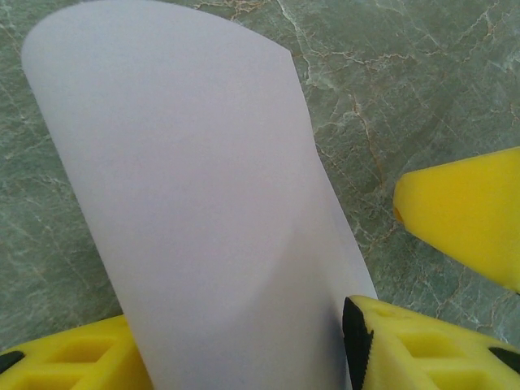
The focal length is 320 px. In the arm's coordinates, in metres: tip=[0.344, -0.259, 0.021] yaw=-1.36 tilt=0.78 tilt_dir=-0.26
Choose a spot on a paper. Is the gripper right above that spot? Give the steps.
Paper: pixel (174, 109)
Going straight down, the gripper lands at: (260, 314)
Error right in the image ≈ -0.030 m
Error up in the image ≈ 0.047 m
Image right, in the arm's axes = (cos(yaw), sin(yaw)) = (cos(-1.36), sin(-1.36)) = (0.209, -0.978)
Image up, in the arm's axes = (-sin(yaw), cos(yaw)) = (0.978, 0.209)
Move = error right · image right + error up · image up = -0.030 · (0.209, -0.978) + 0.047 · (0.978, 0.209) = (0.040, 0.039) m
Target = tip + move = (0.344, -0.259) + (0.040, 0.039) = (0.384, -0.220) m
Distance to move = √(0.040² + 0.039²) = 0.056 m
Lined up (within 0.02 m)? 0.056 ≥ 0.02, so no
